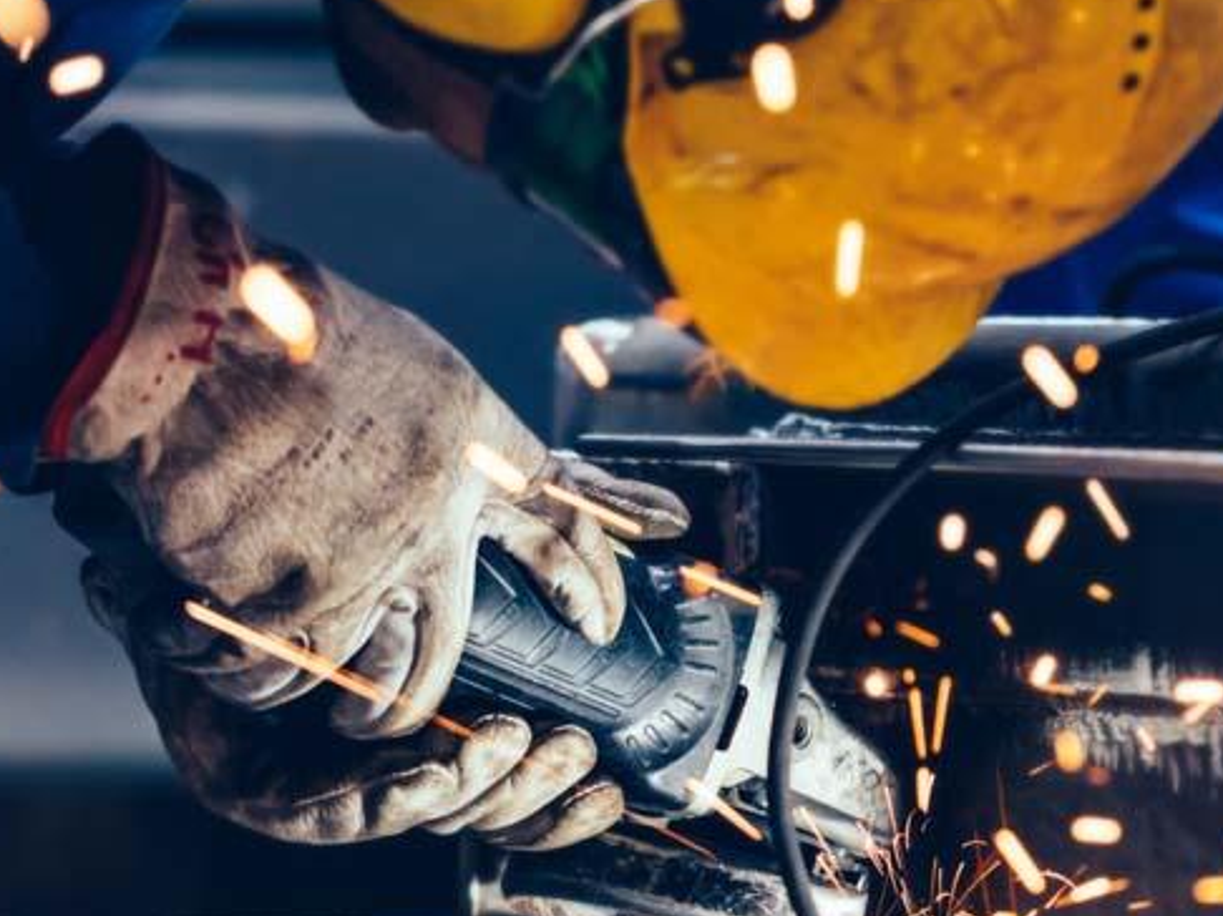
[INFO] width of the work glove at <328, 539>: 14 cm.
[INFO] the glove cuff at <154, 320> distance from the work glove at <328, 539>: 8 cm.
